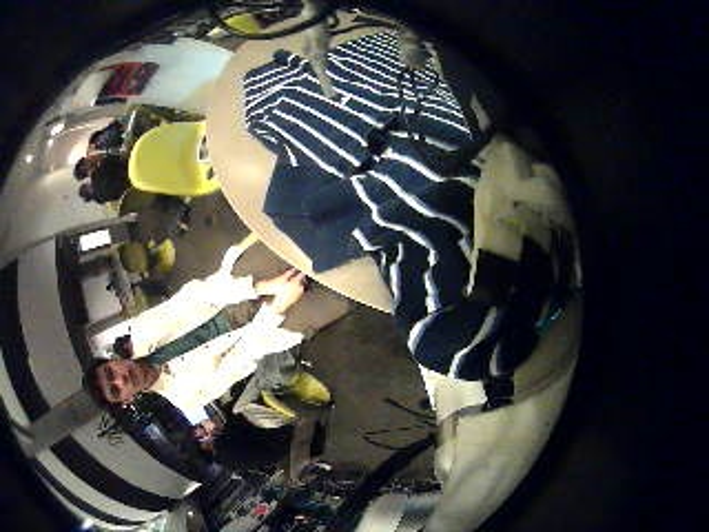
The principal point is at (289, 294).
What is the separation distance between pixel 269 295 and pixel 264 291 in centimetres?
3.3

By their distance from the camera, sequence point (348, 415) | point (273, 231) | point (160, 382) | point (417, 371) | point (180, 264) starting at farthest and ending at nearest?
point (180, 264) → point (348, 415) → point (417, 371) → point (160, 382) → point (273, 231)

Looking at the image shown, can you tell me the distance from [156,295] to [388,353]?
3.775 meters

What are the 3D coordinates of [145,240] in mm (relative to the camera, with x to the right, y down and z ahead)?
(-3140, -1200, 2817)

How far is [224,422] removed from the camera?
1.042 metres

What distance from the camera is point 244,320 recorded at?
2.097 feet

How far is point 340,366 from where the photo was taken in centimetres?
126.2

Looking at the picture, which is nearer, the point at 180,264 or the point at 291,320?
the point at 291,320

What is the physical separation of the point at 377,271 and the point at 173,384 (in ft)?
2.487

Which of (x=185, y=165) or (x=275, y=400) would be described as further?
(x=275, y=400)

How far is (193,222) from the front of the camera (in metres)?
1.713

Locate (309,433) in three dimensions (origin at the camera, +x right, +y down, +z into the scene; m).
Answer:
(0.141, 0.941, 0.916)

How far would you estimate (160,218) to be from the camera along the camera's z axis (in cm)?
210.0

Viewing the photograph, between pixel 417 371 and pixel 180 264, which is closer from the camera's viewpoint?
pixel 417 371

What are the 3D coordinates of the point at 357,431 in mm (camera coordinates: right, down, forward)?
(723, 1419, 1334)

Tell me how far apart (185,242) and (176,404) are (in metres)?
2.042

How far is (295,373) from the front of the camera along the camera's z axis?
127.2 cm

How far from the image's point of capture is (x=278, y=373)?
3.722ft

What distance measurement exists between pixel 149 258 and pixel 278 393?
2.641 m

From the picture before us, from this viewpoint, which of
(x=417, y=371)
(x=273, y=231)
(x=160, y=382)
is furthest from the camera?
(x=417, y=371)

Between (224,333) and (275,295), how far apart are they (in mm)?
265

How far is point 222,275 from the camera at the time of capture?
65.4cm

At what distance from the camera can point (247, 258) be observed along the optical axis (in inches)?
24.09
